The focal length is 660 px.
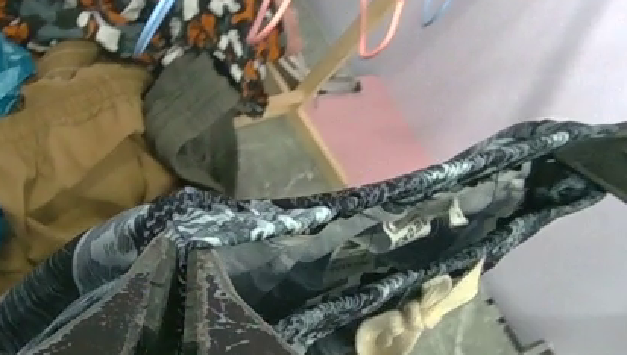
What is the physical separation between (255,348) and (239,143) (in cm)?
76.2

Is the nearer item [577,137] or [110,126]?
[577,137]

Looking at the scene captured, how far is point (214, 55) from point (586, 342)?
0.629 m

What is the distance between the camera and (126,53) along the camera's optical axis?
2.235ft

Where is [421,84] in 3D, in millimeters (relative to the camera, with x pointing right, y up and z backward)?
(162, 145, -1056)

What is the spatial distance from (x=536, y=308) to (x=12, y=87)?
75.9 centimetres

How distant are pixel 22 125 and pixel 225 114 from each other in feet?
0.769

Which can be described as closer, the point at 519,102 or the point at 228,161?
the point at 228,161

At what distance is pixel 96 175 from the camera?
23.73 inches

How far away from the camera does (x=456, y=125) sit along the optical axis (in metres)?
1.022

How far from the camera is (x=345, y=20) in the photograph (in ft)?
3.735

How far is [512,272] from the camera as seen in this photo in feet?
3.263

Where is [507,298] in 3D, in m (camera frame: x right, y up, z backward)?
(0.276, -0.175, -1.005)

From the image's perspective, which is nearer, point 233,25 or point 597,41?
point 233,25

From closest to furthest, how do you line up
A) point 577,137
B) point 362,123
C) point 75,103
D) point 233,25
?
point 577,137
point 75,103
point 233,25
point 362,123

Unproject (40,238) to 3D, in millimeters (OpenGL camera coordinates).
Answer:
(-245, -55, -557)

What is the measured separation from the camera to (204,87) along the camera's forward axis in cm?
67.4

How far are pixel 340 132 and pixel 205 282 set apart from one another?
867 mm

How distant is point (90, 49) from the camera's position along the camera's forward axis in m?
0.655

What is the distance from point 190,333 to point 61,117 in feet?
1.824

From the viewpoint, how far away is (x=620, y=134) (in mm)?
397

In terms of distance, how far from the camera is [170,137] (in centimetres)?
63.1

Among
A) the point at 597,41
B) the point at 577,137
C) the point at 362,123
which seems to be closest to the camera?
the point at 577,137
